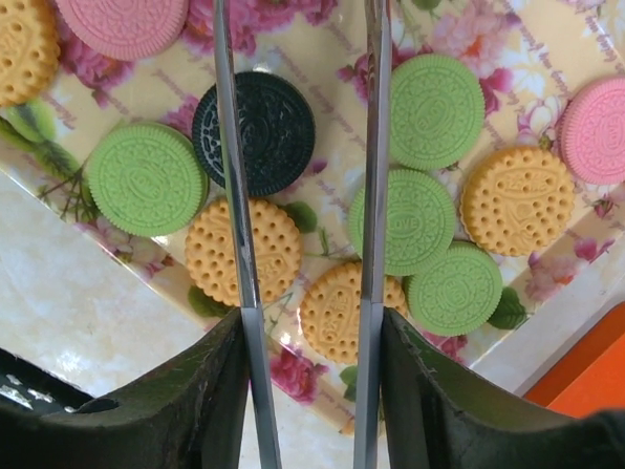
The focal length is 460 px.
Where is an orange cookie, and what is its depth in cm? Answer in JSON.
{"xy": [516, 209], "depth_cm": 19.2}
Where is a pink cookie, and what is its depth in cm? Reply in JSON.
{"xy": [611, 125], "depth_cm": 19.0}
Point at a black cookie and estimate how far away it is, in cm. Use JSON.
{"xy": [278, 133], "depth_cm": 17.2}
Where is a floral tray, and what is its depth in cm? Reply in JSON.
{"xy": [537, 46], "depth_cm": 18.4}
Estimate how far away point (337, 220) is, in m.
0.195
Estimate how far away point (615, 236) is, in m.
0.198
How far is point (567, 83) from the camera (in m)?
0.190
